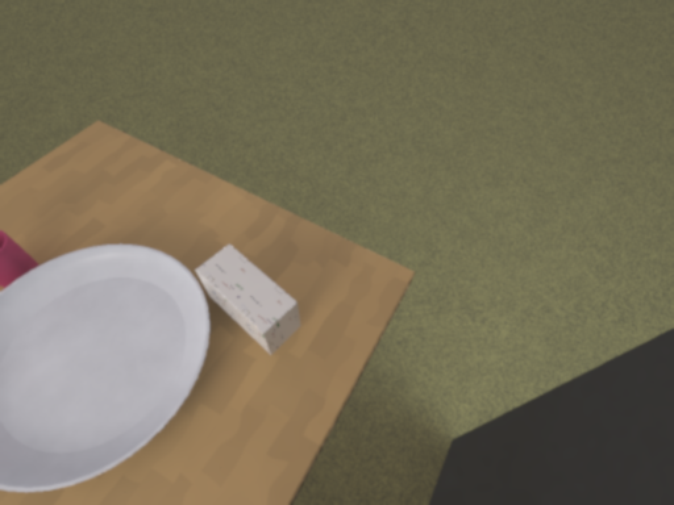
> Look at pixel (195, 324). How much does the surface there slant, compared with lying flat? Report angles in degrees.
29
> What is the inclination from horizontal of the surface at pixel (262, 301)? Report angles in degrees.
0
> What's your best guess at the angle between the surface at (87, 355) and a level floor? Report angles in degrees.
0
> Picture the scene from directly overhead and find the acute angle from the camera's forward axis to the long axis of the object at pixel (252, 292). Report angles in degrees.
50
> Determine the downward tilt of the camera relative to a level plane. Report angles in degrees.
56
